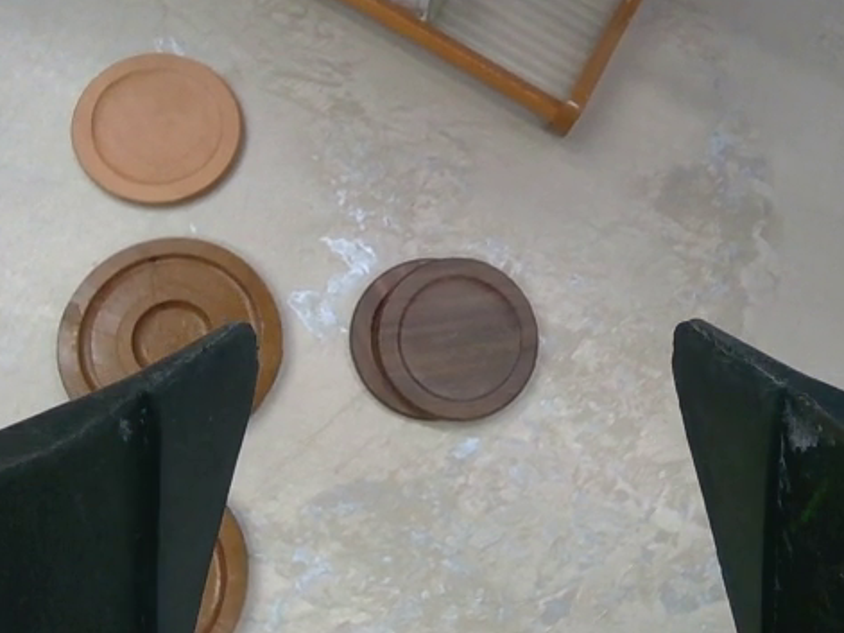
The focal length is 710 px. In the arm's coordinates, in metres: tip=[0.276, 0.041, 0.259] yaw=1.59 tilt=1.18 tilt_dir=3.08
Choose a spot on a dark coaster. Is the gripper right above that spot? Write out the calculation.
Dark coaster: at (459, 321)
Where the gripper would land: (382, 410)
Offset right in the picture ≈ 0.041 m
Offset up in the picture ≈ 0.048 m
Picture right, in the arm's axes = (cos(yaw), sin(yaw)) = (cos(1.59), sin(1.59)) = (-0.019, 1.000)
Picture up, in the arm's axes = (-sin(yaw), cos(yaw)) = (-1.000, -0.019)
Move = offset right × picture right + offset up × picture up = 0.041 × (-0.019, 1.000) + 0.048 × (-1.000, -0.019) = (-0.049, 0.040) m
Target = tip + move = (0.276, 0.041) + (-0.049, 0.040) = (0.227, 0.081) m
Length of the move = √((-0.049)² + 0.040²) = 0.063 m
Lined up (within 0.02 m)? 0.063 ≥ 0.02, so no
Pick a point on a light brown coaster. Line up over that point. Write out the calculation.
Light brown coaster: at (156, 124)
Where the gripper would land: (382, 410)
Offset right in the picture ≈ -0.131 m
Offset up in the picture ≈ 0.155 m
Picture right, in the arm's axes = (cos(yaw), sin(yaw)) = (cos(1.59), sin(1.59)) = (-0.019, 1.000)
Picture up, in the arm's axes = (-sin(yaw), cos(yaw)) = (-1.000, -0.019)
Move = offset right × picture right + offset up × picture up = -0.131 × (-0.019, 1.000) + 0.155 × (-1.000, -0.019) = (-0.153, -0.134) m
Target = tip + move = (0.276, 0.041) + (-0.153, -0.134) = (0.123, -0.093) m
Length of the move = √((-0.153)² + (-0.134)²) = 0.203 m
Lined up before moving (within 0.02 m)? 0.203 ≥ 0.02, so no
